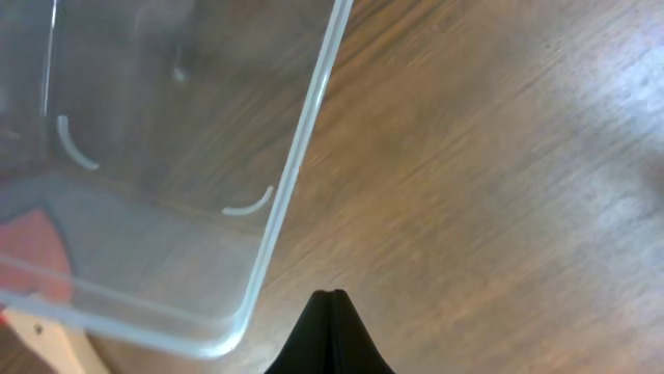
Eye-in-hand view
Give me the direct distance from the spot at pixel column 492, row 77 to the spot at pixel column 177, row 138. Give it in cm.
Best guess: 19.6 centimetres.

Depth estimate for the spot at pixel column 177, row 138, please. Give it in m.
Estimated at 0.216 metres.

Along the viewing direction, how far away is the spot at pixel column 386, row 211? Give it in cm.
21.9 centimetres or so.

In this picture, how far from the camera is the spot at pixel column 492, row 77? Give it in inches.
Around 7.7 inches.

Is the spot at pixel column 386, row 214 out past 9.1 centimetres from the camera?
Yes

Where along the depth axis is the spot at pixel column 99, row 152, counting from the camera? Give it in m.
Looks like 0.222 metres.

